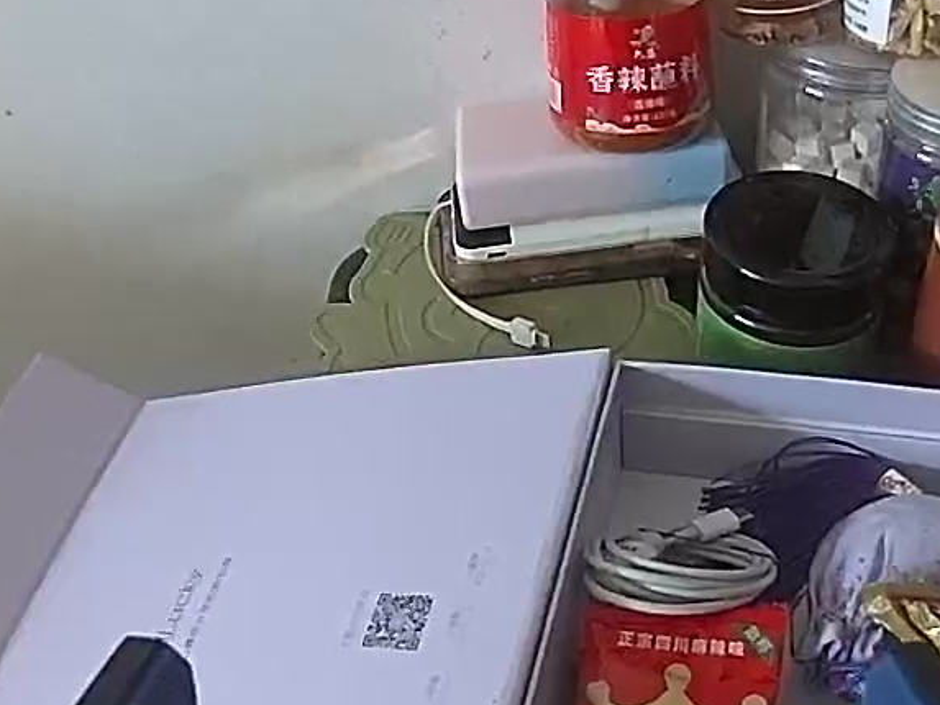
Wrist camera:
Q: Interpolating halfway from the red-labelled spice jar at (625, 30) toward the black-lidded green jar at (794, 276), is the new point to the left or right of where you started?
A: right
Q: To help someone find the red-labelled spice jar at (625, 30), should I tell them to look right of the purple pouch in the image?
A: no
Q: Which edge of the photo, right or left, is the purple pouch nearer to?
A: right
Q: Taking the top-left corner as the origin, which would have the minimum y pixel coordinate, the purple pouch or the black-lidded green jar at (794, 276)?
A: the black-lidded green jar
Q: Sweeping a ruler's edge bottom-to-top across the picture, which object does it meet first, the black-lidded green jar at (794, 276) or the purple pouch?
A: the purple pouch
